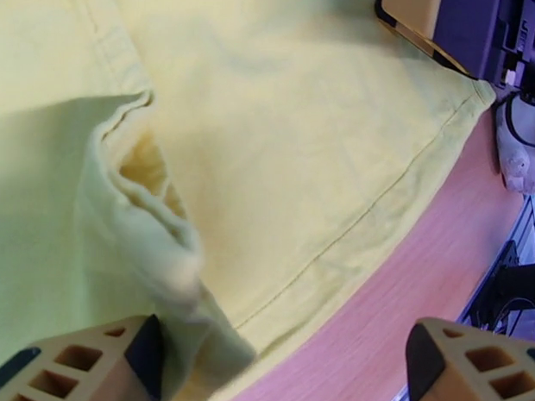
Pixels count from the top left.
How far do you have to raise or lower the gripper, in its own frame, to point straight at the yellow cloth seen at x=196, y=109 in m? up: 0.027
Would the yellow cloth seen at x=196, y=109 remain out ahead of the end effector after it moves 0.056 metres forward? Answer yes or no. yes
Compared with the jaws, is the yellow cloth seen at x=196, y=109 on the left or the right? left
